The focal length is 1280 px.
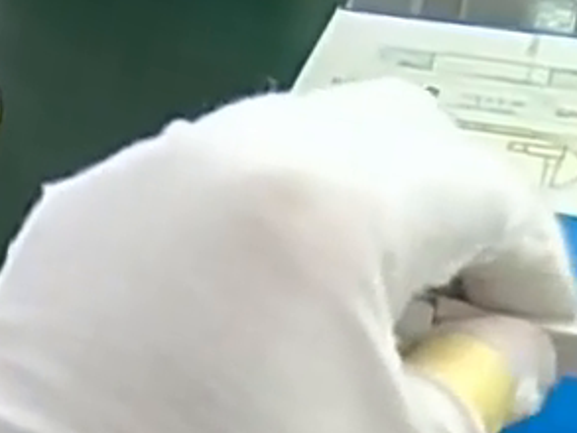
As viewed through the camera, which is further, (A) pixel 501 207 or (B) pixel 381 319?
(A) pixel 501 207

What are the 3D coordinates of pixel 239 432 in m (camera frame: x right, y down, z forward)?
(-0.007, 0.030, 0.179)

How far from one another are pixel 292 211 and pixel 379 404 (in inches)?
1.23

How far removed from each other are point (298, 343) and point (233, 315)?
0.033 feet

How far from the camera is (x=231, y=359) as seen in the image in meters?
0.179

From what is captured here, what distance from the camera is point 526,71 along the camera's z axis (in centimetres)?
45.7

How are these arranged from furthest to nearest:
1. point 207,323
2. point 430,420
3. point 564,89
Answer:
point 564,89, point 430,420, point 207,323

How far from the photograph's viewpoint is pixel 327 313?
18.4 cm

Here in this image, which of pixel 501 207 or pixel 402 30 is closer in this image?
pixel 501 207

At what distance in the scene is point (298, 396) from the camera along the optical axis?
18.3cm

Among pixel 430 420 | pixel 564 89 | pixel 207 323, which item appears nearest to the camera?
pixel 207 323

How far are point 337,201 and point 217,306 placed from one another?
0.92 inches

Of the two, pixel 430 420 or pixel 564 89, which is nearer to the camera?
pixel 430 420

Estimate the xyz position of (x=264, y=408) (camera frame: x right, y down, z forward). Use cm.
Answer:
(-0.3, 2.7, 18.0)

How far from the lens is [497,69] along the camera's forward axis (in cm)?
45.9

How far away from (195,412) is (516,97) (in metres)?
0.284

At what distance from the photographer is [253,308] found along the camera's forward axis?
18.1 cm

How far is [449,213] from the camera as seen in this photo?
0.202 meters

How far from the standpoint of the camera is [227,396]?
17.8 centimetres

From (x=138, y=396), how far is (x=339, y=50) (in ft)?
0.993

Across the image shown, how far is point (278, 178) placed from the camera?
188 mm

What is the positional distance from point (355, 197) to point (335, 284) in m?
0.013

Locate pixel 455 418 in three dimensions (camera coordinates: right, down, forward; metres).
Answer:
(0.026, 0.032, 0.209)
